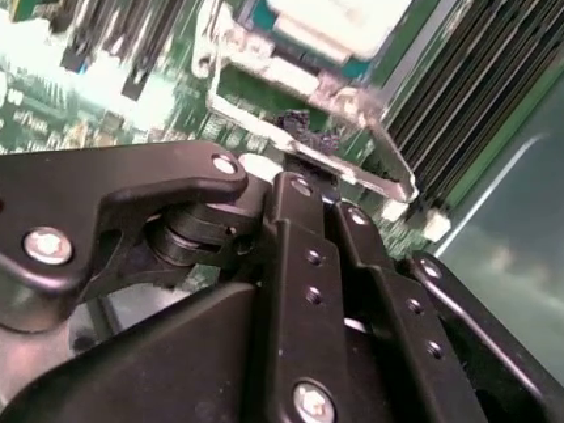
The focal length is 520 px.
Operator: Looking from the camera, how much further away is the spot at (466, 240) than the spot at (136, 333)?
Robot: 5.5 inches
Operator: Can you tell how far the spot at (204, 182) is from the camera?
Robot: 4.1 inches
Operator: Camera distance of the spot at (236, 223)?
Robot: 4.4 inches
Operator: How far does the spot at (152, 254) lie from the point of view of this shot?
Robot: 4.2 inches
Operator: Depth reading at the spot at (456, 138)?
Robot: 7.9 inches
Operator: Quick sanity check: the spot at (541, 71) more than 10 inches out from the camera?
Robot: No
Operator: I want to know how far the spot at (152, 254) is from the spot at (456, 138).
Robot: 5.4 inches
